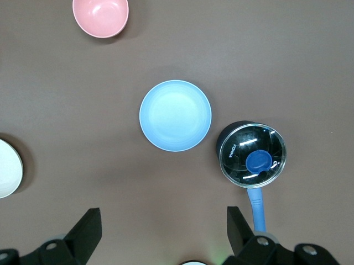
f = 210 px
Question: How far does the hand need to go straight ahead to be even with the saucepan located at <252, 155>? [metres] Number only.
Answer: 0.326

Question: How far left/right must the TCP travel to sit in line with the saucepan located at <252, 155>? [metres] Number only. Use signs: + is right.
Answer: 0.186

